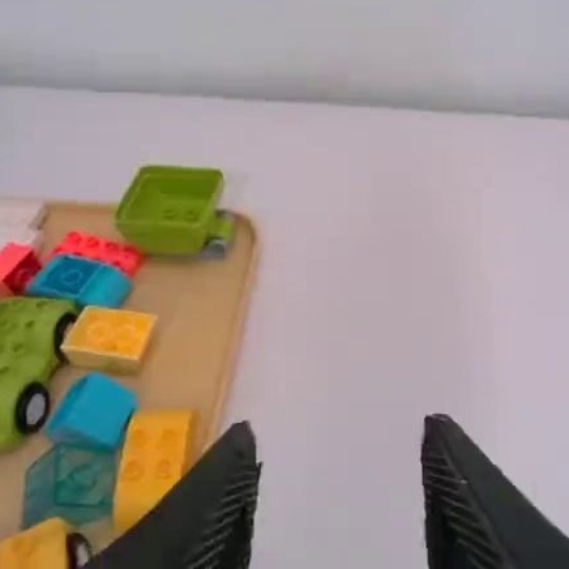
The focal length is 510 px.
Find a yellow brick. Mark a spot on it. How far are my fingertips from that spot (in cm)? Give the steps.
Where the fingertips would meet: pixel (341, 445), depth ≈ 9.5 cm
Yellow brick: pixel (108, 339), depth ≈ 30.6 cm
Forward = object depth - fingertip depth = 30.6 - 9.5 = 21.1 cm
Right of the fingertips ≈ -13.9 cm
Down from the fingertips ≈ 1.3 cm
Total distance = sqrt(forward^2 + right^2 + down^2) = sqrt(21.1^2 + (-13.9)^2 + 1.3^2) = 25.3 cm
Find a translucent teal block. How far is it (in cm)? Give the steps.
Pixel: (71, 483)
Opposite edges: (24, 484), (113, 492)
Apparent size = sqrt((113 - 24)^2 + (492 - 484)^2) = 89 px
Real size ≈ 4.7 cm
Depth = focal length * real size / apparent size = 510 * 4.7 / 89 = 26.9 cm
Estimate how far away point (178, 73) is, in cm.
55.2
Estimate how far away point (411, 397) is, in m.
0.31
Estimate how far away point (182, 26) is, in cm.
51.3
